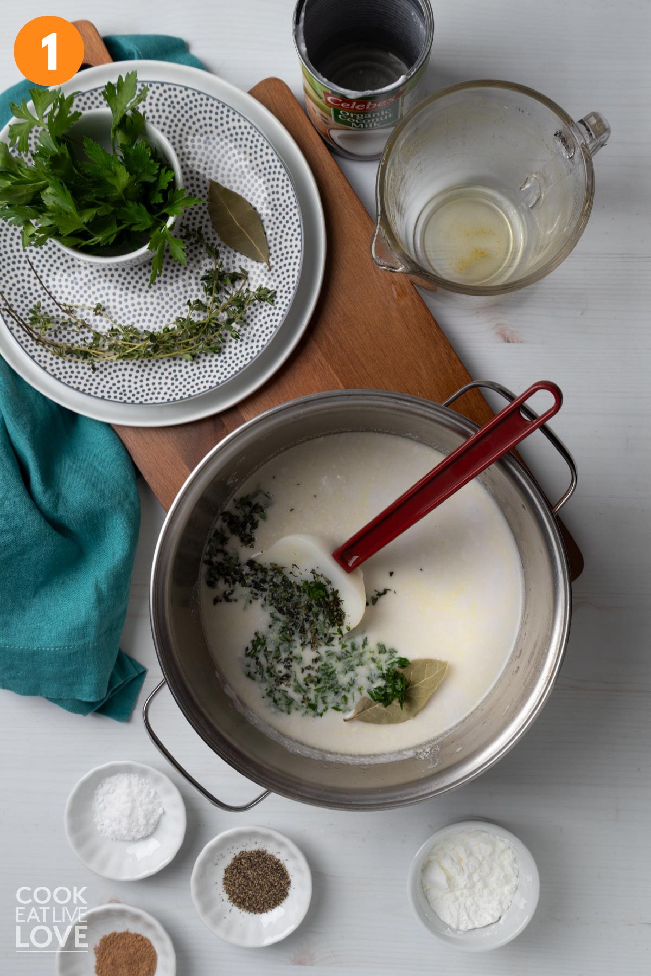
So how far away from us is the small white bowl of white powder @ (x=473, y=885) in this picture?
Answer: Somewhere near 60.1 centimetres.
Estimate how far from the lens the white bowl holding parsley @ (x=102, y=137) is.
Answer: About 56.6 centimetres from the camera.
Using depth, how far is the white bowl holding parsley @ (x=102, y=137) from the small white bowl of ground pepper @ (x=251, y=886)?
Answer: Around 45.1 centimetres, point to point.
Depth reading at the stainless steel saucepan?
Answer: I'd estimate 56.8 centimetres.
